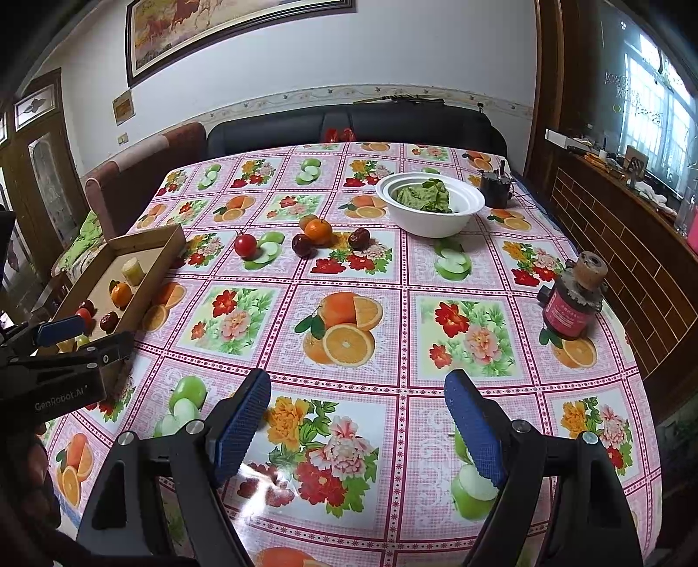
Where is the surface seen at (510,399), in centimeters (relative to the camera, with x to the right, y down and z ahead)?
(12.7, 8.2, 18.5)

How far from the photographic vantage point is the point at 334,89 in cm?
128.7

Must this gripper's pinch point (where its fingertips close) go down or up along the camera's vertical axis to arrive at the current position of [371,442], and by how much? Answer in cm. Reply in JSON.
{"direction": "down", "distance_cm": 6.5}

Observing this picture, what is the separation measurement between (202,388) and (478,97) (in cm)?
189.6

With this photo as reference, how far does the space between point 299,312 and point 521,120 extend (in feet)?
6.238

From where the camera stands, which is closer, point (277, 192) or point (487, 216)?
point (487, 216)

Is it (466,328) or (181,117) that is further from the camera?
(181,117)

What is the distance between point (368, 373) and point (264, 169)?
489mm

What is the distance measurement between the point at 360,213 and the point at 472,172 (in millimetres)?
297

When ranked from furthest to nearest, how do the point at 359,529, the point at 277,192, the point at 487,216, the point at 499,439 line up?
the point at 277,192 → the point at 487,216 → the point at 359,529 → the point at 499,439

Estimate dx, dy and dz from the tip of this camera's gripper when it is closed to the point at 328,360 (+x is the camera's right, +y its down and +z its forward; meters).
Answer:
(-0.025, 0.015, 0.097)

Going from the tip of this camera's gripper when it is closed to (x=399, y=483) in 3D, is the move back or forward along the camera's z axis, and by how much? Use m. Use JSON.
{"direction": "forward", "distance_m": 0.019}

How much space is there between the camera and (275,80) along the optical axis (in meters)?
1.241

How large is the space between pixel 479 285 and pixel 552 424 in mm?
174

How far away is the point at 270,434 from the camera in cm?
17.7

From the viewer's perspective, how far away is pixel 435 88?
1207 mm

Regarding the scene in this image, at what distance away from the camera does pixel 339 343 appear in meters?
0.239

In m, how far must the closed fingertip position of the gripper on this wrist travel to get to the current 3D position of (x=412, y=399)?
0.090

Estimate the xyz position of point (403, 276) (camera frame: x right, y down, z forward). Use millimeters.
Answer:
(53, -27, 300)

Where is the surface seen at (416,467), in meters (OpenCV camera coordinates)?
(0.042, 0.115, 0.155)

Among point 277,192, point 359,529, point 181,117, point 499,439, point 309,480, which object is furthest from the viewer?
point 181,117

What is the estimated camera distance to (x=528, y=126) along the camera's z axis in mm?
1223

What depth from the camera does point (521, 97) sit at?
109.9 cm

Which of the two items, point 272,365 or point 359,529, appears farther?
point 272,365

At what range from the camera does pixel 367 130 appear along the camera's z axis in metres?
1.239

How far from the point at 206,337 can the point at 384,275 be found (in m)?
0.207

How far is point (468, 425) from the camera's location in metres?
0.085
